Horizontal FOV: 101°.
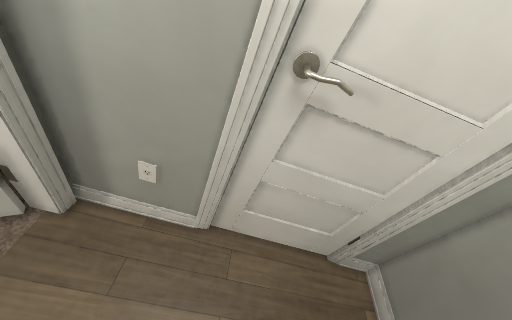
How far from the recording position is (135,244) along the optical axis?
94.8 cm

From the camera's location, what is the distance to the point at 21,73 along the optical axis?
57.8 cm

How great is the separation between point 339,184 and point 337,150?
0.17 metres

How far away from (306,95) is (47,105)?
2.588ft

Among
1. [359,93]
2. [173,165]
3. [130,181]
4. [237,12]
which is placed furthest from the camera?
[130,181]

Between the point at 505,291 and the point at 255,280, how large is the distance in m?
0.91

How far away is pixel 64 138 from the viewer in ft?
2.46

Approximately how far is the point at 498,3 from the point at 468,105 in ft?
0.75

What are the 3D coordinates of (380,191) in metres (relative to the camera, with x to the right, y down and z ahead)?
(0.479, 0.121, 0.809)

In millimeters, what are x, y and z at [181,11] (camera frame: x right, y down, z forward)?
(-158, -315, 446)

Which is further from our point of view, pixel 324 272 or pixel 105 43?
pixel 324 272

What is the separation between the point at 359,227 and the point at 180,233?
86.3cm

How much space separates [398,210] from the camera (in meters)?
0.86

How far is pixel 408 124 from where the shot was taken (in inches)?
23.23

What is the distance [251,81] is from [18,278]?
1069 millimetres

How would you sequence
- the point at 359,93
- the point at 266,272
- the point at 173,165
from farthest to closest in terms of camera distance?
the point at 266,272
the point at 173,165
the point at 359,93

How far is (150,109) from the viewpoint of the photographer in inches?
24.66

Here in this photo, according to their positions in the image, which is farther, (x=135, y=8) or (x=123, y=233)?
(x=123, y=233)

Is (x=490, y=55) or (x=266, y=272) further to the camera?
(x=266, y=272)

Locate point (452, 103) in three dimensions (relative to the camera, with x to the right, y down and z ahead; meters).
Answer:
(0.510, -0.147, 0.546)

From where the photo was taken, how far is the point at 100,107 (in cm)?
63.9

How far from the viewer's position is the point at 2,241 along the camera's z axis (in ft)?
2.64

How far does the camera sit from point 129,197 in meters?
0.98
